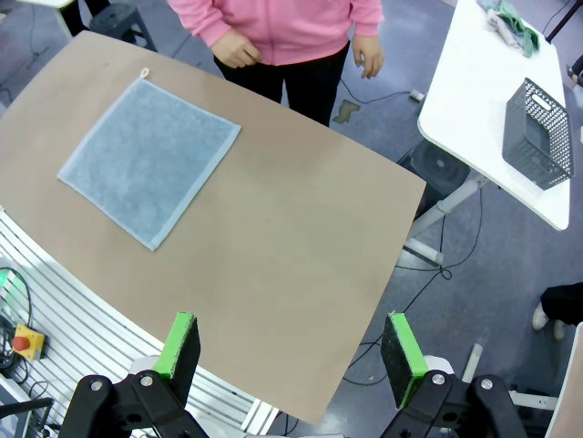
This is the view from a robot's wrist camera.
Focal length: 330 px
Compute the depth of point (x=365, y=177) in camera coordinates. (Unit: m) 0.737 metres.
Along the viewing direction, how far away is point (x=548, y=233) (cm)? 177.5 centimetres.
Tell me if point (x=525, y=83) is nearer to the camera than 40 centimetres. No.
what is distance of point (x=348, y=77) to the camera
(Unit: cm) 196.3 centimetres.
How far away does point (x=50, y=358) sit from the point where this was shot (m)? 0.647 metres.
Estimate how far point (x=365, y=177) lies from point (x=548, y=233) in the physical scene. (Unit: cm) 189.7 centimetres.
